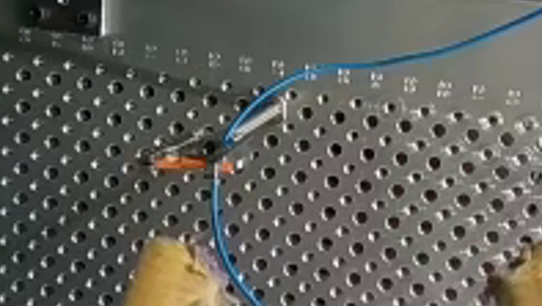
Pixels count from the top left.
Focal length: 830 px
distance from camera to point (x=463, y=238)? [mm] Roughly is fine. Answer in JSON.
=> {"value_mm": 488}
Looking at this photo, what's the depth of point (x=474, y=26)? [mm] Roughly is fine. Answer in JSON.
=> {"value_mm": 462}
At what distance from the camera does point (x=331, y=51) appear? [mm] Roughly is fine. Answer in JSON.
=> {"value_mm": 485}
I'd like the distance from the camera to point (x=89, y=150). [mm] Roughly is fine. Answer in JSON.
=> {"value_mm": 537}
